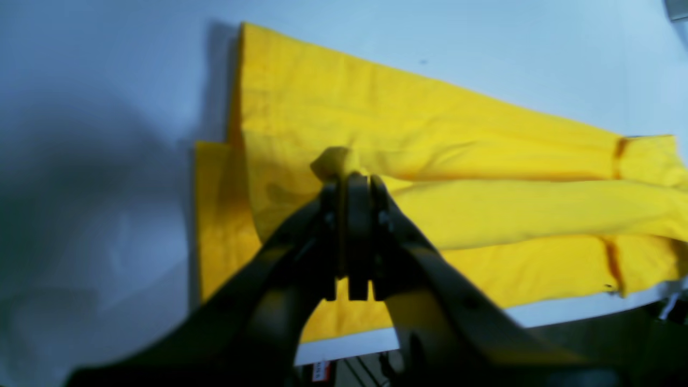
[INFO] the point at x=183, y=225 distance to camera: 7.1 in
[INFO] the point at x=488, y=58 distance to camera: 10.7 in
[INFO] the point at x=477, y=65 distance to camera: 10.5 in
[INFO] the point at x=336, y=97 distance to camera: 8.5 in
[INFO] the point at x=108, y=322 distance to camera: 6.6 in
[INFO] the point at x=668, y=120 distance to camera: 16.0 in
